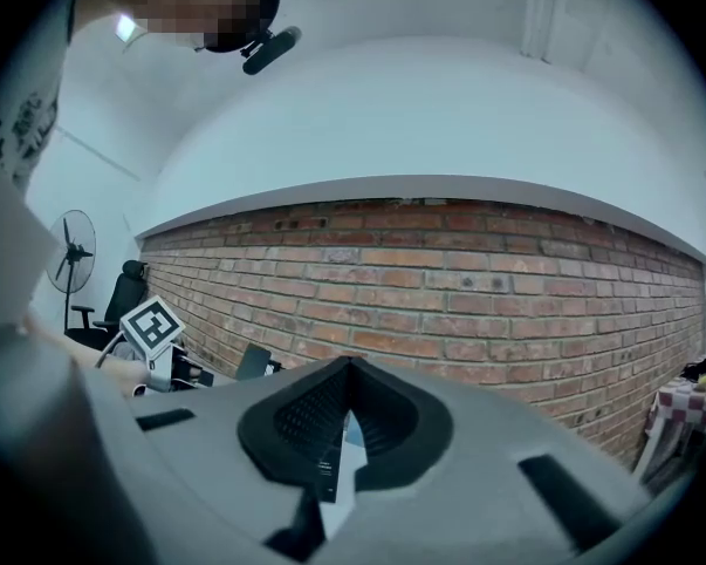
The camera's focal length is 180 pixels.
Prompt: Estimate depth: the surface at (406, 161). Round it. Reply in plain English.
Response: The surface at (406, 161) lies at roughly 15 in from the camera.

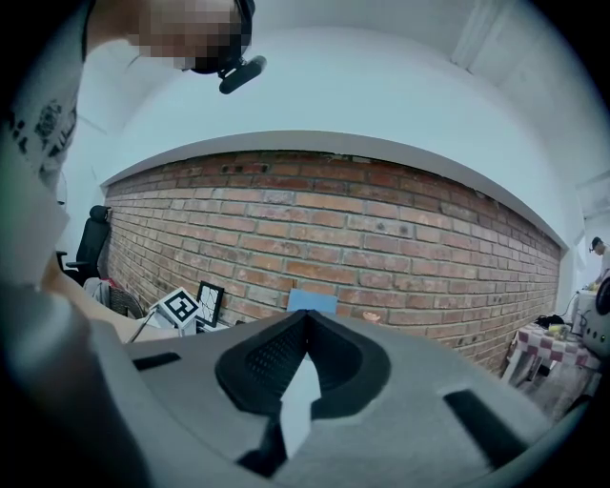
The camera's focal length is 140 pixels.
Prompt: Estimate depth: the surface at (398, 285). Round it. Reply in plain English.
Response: The surface at (398, 285) lies at roughly 16 in from the camera.

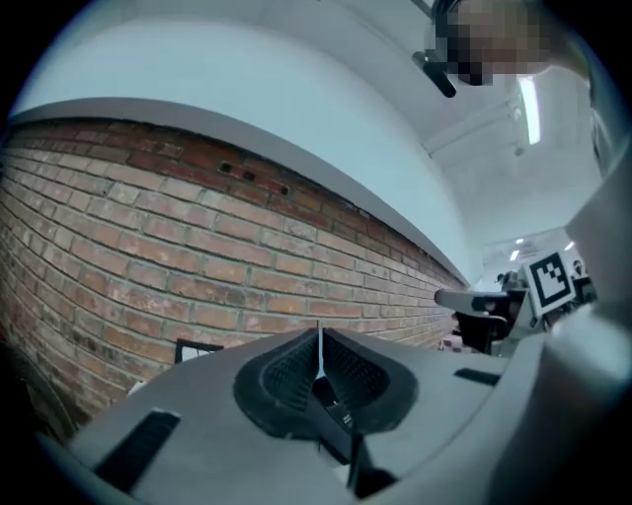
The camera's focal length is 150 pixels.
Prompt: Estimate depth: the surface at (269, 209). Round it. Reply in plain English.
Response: The surface at (269, 209) lies at roughly 17 in from the camera.

